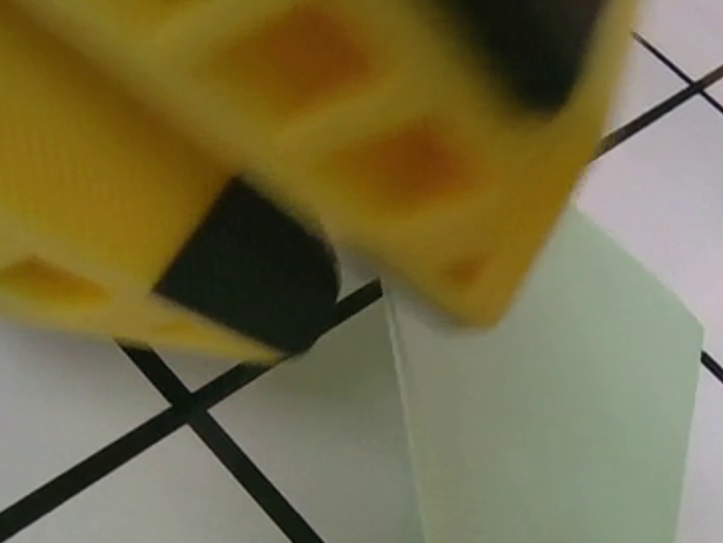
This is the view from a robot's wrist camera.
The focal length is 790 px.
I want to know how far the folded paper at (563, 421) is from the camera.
149 mm.
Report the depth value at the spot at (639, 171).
212 mm.
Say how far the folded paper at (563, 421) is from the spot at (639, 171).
92 mm.
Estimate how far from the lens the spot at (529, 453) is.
142 mm.
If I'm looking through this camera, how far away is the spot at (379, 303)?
155 mm.
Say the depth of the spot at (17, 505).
112 mm.
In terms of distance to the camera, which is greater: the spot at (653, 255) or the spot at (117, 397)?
The spot at (653, 255).
